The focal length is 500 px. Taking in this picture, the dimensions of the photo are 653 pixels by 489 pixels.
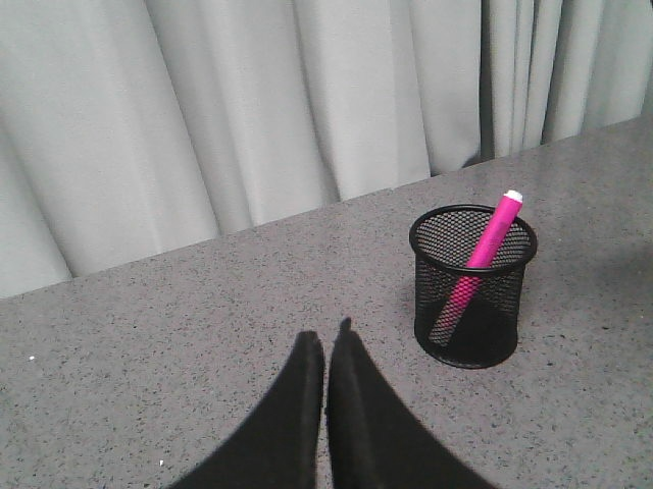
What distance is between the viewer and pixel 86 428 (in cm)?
36.6

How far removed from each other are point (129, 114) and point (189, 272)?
16.6 centimetres

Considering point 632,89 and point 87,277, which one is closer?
point 87,277

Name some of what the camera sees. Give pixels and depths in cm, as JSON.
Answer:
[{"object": "pen", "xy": [480, 256], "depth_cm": 35.7}, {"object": "bin", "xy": [474, 286], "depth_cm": 33.8}]

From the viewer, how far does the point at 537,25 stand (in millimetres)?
629

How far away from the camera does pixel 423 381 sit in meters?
0.375

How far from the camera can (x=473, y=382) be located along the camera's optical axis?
0.370 m

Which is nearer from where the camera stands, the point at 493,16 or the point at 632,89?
the point at 493,16

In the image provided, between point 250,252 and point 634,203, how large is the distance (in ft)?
1.391

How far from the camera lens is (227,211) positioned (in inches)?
22.95

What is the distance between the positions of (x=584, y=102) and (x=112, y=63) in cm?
60.5

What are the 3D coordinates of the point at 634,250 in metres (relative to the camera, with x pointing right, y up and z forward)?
(0.294, -0.025, 0.487)

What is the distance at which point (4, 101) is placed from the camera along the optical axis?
45.5 centimetres

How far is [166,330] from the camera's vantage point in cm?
44.8

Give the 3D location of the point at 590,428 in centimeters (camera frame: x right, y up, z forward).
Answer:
(17.2, -13.3, 33.2)

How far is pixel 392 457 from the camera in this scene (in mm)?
67

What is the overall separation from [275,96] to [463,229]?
0.245 metres

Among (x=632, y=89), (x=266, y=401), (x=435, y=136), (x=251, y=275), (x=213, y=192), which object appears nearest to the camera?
(x=266, y=401)
